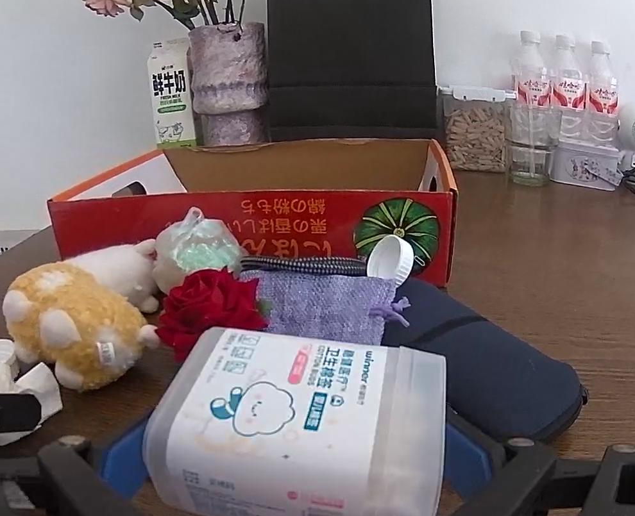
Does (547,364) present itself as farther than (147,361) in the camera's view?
No

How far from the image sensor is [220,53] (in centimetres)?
68.5

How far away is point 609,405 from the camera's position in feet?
0.67

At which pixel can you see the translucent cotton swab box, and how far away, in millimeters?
(297, 417), 111 millimeters

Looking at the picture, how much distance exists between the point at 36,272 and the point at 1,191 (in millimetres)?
1061

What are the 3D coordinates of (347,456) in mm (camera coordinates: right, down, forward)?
(7, 45, 102)

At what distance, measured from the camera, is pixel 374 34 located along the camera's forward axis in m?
0.64

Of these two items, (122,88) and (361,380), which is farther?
(122,88)

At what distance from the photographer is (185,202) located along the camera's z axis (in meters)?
0.33

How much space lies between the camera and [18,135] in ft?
3.19

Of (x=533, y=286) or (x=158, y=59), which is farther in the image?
(x=158, y=59)

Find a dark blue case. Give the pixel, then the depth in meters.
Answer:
[483, 359], 0.200 meters

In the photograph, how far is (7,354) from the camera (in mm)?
244

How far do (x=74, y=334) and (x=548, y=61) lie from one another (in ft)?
2.45

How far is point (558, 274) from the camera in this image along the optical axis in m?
0.35

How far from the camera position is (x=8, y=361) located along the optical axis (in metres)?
0.24

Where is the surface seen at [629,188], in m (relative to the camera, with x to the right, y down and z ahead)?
(0.464, -0.115, 0.596)

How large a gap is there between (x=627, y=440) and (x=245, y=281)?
21.4cm

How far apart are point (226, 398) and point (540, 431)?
0.418 ft
